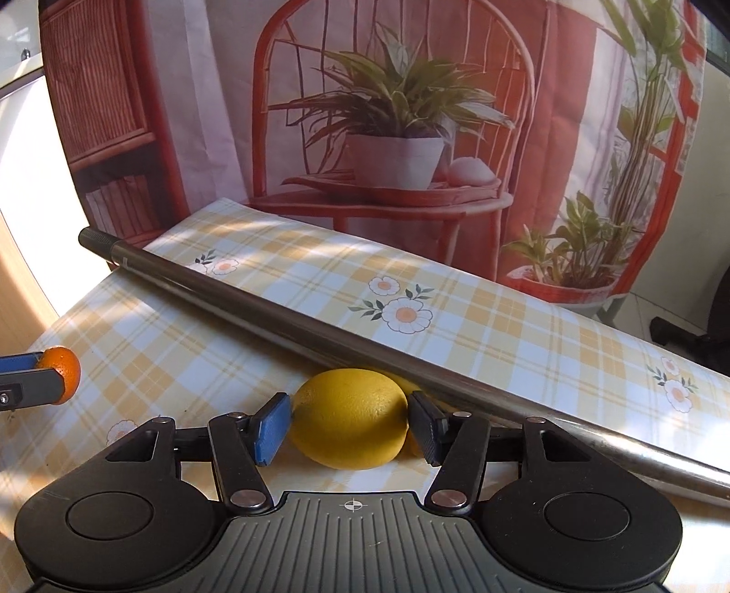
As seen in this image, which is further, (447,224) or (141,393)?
(447,224)

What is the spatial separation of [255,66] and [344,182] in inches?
8.46

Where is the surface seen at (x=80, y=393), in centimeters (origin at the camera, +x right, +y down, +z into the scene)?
(-21.8, 6.0, 20.8)

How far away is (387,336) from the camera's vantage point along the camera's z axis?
250 mm

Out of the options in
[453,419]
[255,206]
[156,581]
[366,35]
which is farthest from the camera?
[255,206]

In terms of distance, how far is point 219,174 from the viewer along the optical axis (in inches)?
17.32

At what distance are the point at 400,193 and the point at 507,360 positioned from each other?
33.6 centimetres

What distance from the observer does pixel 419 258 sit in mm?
340

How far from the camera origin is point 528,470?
62 millimetres

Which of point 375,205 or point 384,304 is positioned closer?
point 384,304

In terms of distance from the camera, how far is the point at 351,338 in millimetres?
213

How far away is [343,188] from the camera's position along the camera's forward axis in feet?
1.57

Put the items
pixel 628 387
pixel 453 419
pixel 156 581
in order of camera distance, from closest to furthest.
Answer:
pixel 156 581
pixel 453 419
pixel 628 387

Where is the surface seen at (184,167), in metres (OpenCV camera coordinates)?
(-0.240, -0.220, 0.418)

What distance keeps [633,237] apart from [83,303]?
3.203 feet

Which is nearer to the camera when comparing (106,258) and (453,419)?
(453,419)

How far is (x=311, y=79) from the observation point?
35.6 cm

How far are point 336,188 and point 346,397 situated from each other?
0.40 metres

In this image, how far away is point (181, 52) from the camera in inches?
11.68

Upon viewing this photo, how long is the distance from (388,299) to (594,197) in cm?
53.9

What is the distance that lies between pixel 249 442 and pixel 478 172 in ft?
1.68

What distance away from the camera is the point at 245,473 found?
0.07 meters

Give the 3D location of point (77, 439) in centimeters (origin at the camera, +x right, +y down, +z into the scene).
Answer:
(-20.1, 8.9, 18.0)
